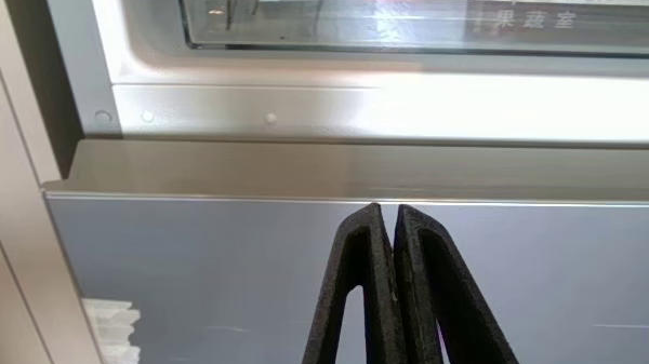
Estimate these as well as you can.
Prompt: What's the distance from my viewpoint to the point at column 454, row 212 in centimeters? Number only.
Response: 43.4

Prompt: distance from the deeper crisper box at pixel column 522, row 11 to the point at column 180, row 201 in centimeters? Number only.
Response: 26.6

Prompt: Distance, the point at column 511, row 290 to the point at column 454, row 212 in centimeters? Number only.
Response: 8.6

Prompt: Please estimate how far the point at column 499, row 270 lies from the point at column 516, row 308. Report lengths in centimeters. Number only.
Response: 4.3

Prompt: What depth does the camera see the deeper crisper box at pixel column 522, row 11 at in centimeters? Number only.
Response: 49.1

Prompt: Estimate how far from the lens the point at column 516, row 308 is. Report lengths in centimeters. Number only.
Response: 49.0

